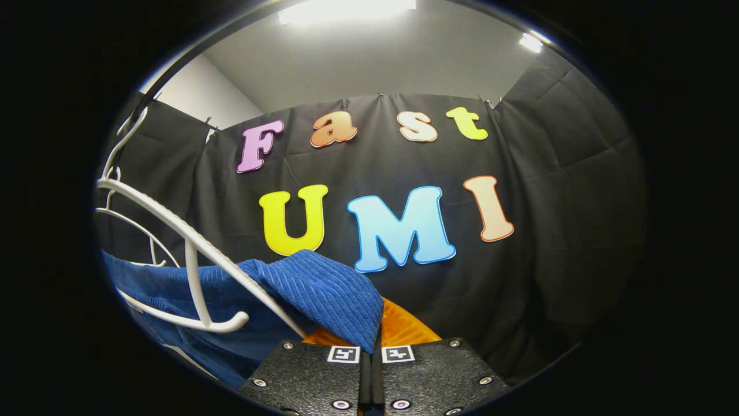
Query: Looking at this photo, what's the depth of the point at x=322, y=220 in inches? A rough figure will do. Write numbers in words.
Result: Twenty-five inches.
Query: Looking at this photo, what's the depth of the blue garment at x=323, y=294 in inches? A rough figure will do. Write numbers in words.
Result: Four inches.
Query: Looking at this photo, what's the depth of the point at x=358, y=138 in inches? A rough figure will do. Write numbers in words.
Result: Twenty-eight inches.
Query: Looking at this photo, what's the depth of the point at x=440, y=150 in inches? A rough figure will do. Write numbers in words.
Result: Twenty-seven inches.
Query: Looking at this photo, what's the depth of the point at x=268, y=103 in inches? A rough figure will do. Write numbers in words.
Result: Seventy-one inches.
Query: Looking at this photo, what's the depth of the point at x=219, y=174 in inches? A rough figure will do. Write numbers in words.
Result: Twenty-six inches.
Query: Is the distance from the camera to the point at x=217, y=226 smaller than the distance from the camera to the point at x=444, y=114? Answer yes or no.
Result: Yes.
